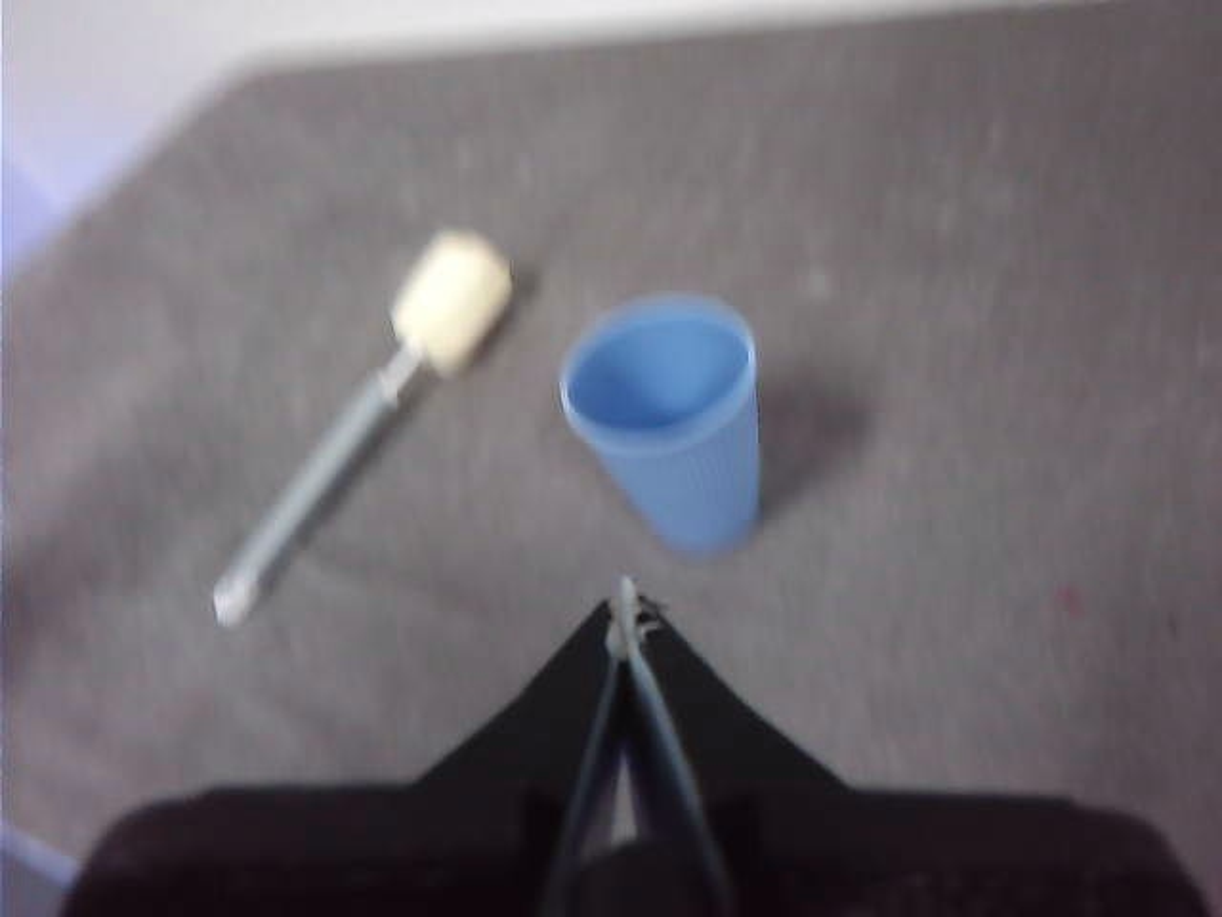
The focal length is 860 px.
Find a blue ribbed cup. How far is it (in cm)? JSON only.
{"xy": [659, 381], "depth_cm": 40.1}
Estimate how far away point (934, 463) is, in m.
0.415
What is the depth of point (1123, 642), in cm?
34.4
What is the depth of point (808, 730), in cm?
35.5
